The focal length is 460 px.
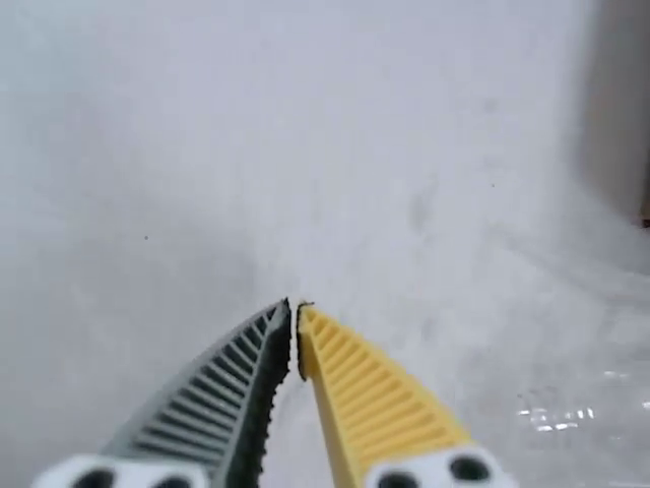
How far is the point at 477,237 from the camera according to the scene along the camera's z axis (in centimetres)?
19.1

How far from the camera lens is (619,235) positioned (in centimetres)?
19.0

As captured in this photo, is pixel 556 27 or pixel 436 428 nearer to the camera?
pixel 436 428

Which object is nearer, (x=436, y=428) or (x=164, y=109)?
(x=436, y=428)

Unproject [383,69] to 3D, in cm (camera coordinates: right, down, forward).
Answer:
(2.6, -8.0, 21.1)

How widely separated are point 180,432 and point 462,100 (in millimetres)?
181

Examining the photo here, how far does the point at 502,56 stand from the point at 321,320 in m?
0.160

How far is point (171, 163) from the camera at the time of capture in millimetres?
203

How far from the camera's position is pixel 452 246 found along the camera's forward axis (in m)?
0.191

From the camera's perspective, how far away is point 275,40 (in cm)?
21.5

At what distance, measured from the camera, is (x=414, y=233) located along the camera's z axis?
192 millimetres

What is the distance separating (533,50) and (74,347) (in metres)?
0.239

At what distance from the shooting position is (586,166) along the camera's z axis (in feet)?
0.651

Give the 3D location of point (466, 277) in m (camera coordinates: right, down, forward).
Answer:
(0.057, 0.013, 0.187)

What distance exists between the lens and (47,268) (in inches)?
7.68

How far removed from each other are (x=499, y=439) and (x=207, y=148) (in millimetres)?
167

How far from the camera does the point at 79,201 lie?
0.200m

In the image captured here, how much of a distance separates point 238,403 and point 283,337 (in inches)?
1.23

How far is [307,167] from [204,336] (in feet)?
0.272

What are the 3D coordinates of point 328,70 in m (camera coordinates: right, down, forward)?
(0.001, -0.080, 0.211)

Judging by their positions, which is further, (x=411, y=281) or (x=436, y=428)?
(x=411, y=281)
